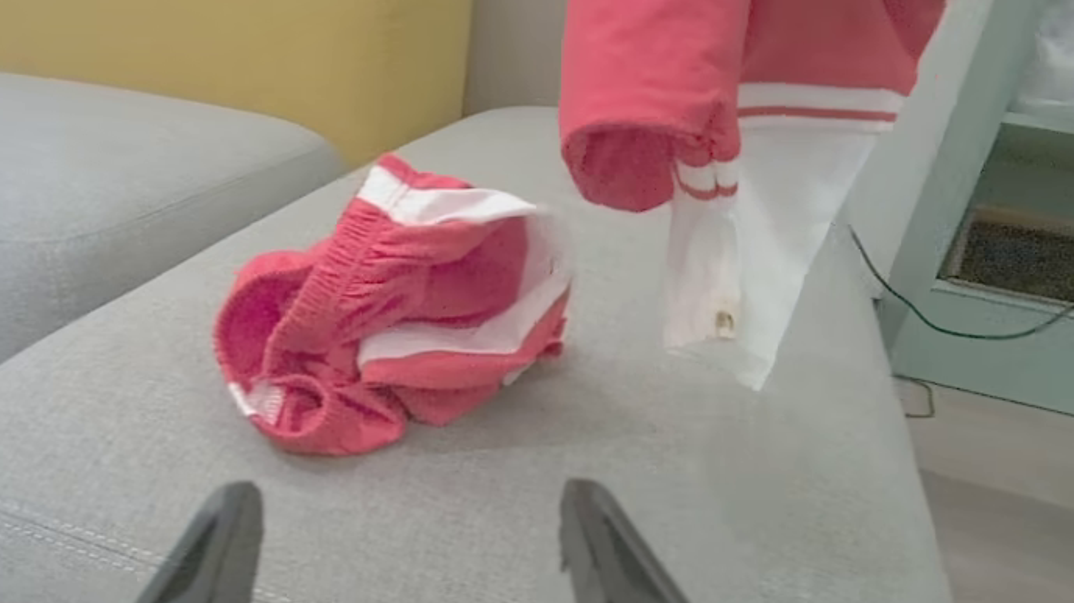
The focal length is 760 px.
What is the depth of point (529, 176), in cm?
77.7
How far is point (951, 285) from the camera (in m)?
1.234
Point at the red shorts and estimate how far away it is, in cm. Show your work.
Position in the image: (390, 320)
Opposite edges: (255, 425), (533, 206)
Size in pixels = sqrt((533 - 255)^2 + (425 - 206)^2) = 354 px
Physical size ≈ 16.2 cm
Depth = focal length * physical size / size in pixels = 760 * 16.2 / 354 = 34.8 cm
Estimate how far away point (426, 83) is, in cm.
113.1
